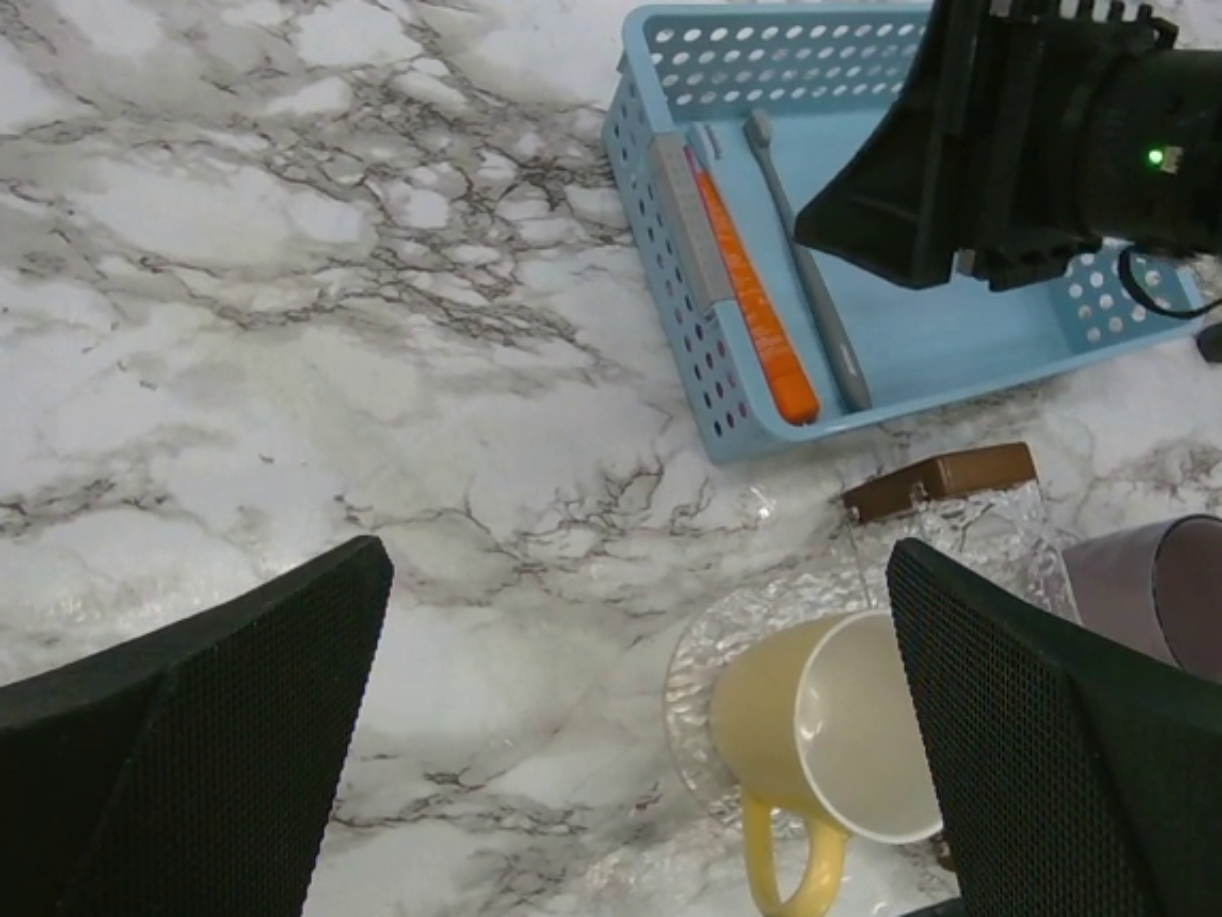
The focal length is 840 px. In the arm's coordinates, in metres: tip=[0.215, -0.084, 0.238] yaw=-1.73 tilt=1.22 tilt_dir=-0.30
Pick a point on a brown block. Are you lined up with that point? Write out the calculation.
Brown block: pixel (941, 485)
Going straight down, the gripper lands at: (466, 655)
Error right in the picture ≈ 0.191 m
Error up in the picture ≈ 0.073 m
Picture right, in the arm's axes = (cos(yaw), sin(yaw)) = (cos(-1.73), sin(-1.73)) = (-0.159, -0.987)
Picture up, in the arm's axes = (-sin(yaw), cos(yaw)) = (0.987, -0.159)
Move = error right × picture right + error up × picture up = 0.191 × (-0.159, -0.987) + 0.073 × (0.987, -0.159) = (0.042, -0.200) m
Goal = tip + move = (0.215, -0.084) + (0.042, -0.200) = (0.257, -0.284) m
Distance to move = √(0.042² + (-0.200)²) = 0.204 m
Lined up (within 0.02 m)? 0.204 ≥ 0.02, so no
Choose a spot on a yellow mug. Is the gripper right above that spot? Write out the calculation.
Yellow mug: pixel (828, 751)
Going straight down, the gripper lands at: (466, 655)
Error right in the picture ≈ 0.161 m
Error up in the picture ≈ -0.040 m
Picture right, in the arm's axes = (cos(yaw), sin(yaw)) = (cos(-1.73), sin(-1.73)) = (-0.159, -0.987)
Picture up, in the arm's axes = (-sin(yaw), cos(yaw)) = (0.987, -0.159)
Move = error right × picture right + error up × picture up = 0.161 × (-0.159, -0.987) + (-0.040) × (0.987, -0.159) = (-0.065, -0.153) m
Goal = tip + move = (0.215, -0.084) + (-0.065, -0.153) = (0.150, -0.237) m
Distance to move = √((-0.065)² + (-0.153)²) = 0.166 m
Lined up (within 0.02 m)? 0.166 ≥ 0.02, so no
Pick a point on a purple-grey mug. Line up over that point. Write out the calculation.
Purple-grey mug: pixel (1180, 602)
Going straight down, the gripper lands at: (466, 655)
Error right in the picture ≈ 0.365 m
Error up in the picture ≈ 0.032 m
Picture right, in the arm's axes = (cos(yaw), sin(yaw)) = (cos(-1.73), sin(-1.73)) = (-0.159, -0.987)
Picture up, in the arm's axes = (-sin(yaw), cos(yaw)) = (0.987, -0.159)
Move = error right × picture right + error up × picture up = 0.365 × (-0.159, -0.987) + 0.032 × (0.987, -0.159) = (-0.026, -0.365) m
Goal = tip + move = (0.215, -0.084) + (-0.026, -0.365) = (0.189, -0.449) m
Distance to move = √((-0.026)² + (-0.365)²) = 0.366 m
Lined up before moving (within 0.02 m)? 0.366 ≥ 0.02, so no
